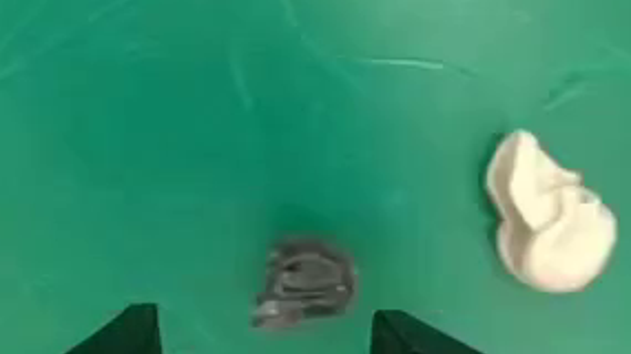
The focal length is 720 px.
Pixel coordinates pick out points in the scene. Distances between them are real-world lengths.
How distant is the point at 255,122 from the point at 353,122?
0.02 m

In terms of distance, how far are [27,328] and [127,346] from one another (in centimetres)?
9.5

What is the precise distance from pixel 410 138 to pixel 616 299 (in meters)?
0.06

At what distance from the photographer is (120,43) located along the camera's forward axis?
0.516 feet

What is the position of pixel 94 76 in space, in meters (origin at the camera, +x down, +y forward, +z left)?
(-0.023, 0.158, 0.050)

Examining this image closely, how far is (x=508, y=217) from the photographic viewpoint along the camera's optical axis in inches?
6.31

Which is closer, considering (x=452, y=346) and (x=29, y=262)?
(x=452, y=346)

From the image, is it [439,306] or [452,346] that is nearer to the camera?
[452,346]

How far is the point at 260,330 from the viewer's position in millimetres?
167

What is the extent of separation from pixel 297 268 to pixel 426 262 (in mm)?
28

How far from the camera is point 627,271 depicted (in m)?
0.17

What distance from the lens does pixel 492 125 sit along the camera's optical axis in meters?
0.16

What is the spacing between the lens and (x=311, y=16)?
0.515 feet

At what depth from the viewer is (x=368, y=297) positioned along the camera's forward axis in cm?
16.7

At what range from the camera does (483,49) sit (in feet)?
0.52

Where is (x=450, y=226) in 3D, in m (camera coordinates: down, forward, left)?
(0.011, 0.164, -0.029)

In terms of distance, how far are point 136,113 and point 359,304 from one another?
67 mm

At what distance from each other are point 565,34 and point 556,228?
4.0 cm

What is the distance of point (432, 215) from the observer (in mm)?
164

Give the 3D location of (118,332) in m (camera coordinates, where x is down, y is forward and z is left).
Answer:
(0.020, 0.091, 0.026)

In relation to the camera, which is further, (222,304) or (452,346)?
(222,304)
